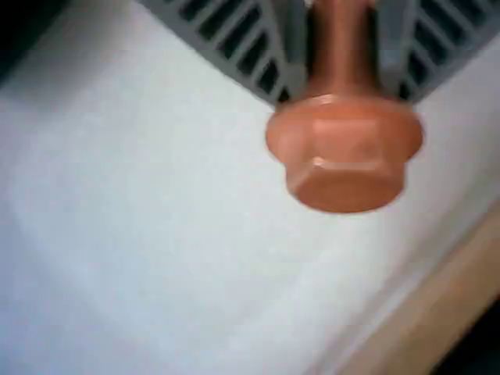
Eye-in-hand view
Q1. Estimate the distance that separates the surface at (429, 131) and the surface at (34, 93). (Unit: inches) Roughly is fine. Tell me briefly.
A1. About 6 in apart.

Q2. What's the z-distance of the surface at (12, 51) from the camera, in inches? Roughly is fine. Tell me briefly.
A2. It's about 5 in away.

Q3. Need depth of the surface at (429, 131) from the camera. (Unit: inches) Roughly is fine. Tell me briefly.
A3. It's roughly 5 in from the lens.

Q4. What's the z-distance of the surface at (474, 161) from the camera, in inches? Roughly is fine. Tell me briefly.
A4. Its depth is about 5 in.

